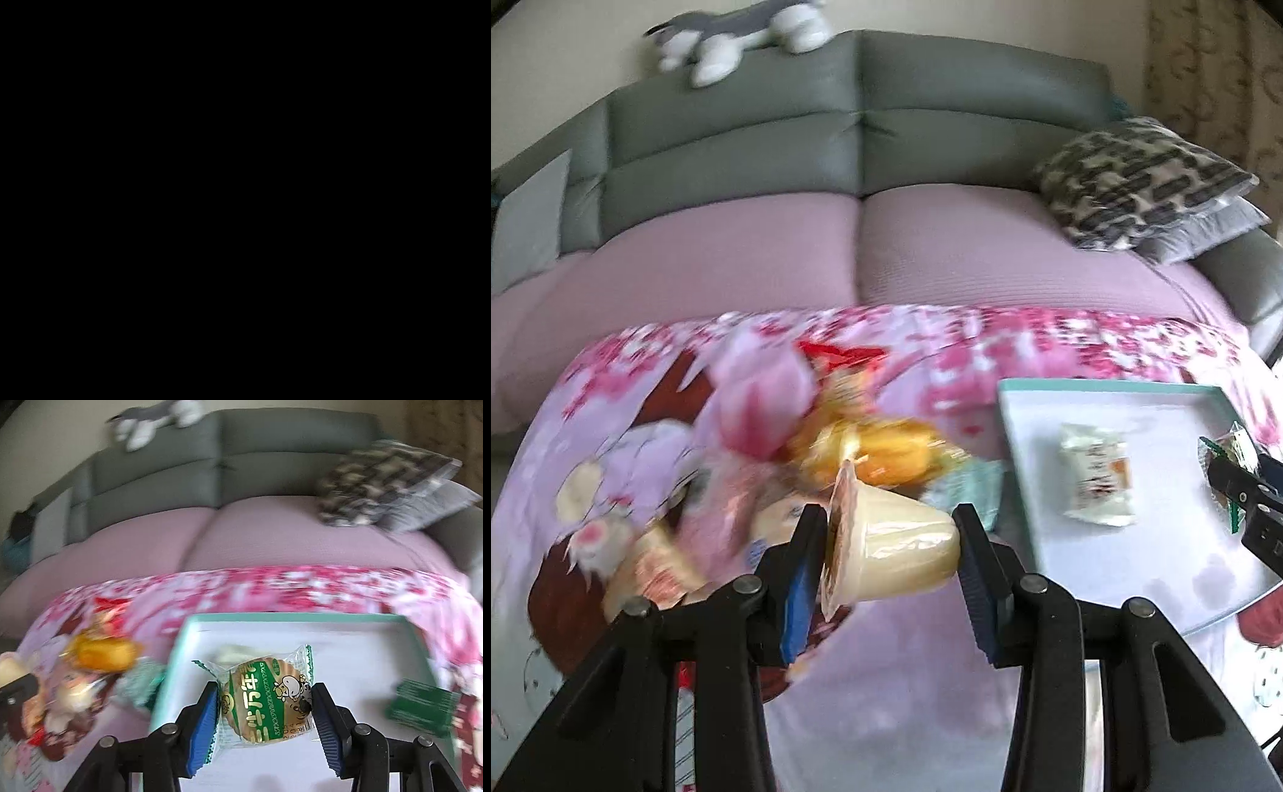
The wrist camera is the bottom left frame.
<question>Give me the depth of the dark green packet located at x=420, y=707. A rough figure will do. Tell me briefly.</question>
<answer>It's roughly 13 cm from the lens.</answer>
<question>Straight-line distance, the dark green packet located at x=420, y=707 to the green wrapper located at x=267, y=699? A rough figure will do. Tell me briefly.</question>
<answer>approx 16 cm</answer>
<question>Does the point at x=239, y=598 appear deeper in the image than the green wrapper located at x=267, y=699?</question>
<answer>yep</answer>
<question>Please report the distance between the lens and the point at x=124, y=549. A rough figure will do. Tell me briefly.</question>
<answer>That's 63 cm.</answer>
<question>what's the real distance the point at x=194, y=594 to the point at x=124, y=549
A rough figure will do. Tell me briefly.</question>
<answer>Close to 43 cm.</answer>
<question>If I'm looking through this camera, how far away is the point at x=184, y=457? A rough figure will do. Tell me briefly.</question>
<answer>Approximately 87 cm.</answer>
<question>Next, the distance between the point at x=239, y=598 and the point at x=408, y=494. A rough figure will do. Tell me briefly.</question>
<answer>My estimate is 48 cm.</answer>
